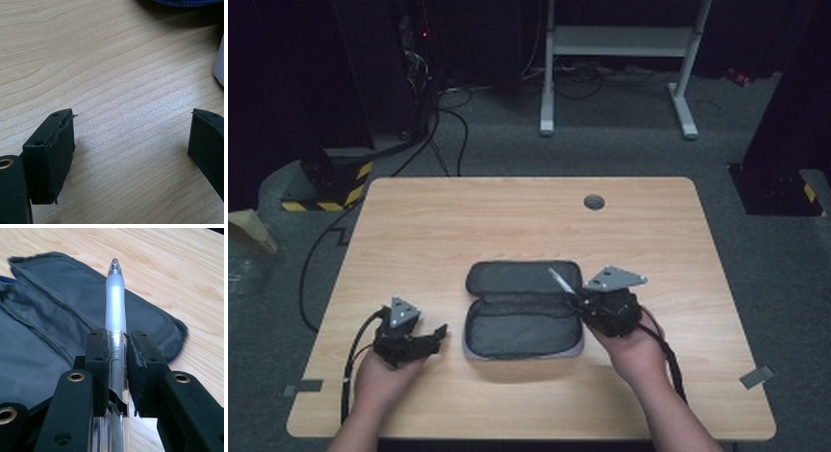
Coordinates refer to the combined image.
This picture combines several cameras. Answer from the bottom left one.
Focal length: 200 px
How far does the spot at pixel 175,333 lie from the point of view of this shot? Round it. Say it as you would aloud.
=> Twenty-one centimetres.
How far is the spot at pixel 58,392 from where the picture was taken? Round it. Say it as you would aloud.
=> Six centimetres.
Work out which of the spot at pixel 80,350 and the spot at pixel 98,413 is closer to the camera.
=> The spot at pixel 98,413.
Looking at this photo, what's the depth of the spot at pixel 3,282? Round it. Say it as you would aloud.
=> Twenty-three centimetres.
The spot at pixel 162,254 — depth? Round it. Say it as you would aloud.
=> Thirty-three centimetres.
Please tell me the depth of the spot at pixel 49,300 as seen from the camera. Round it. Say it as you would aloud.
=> Twenty-one centimetres.
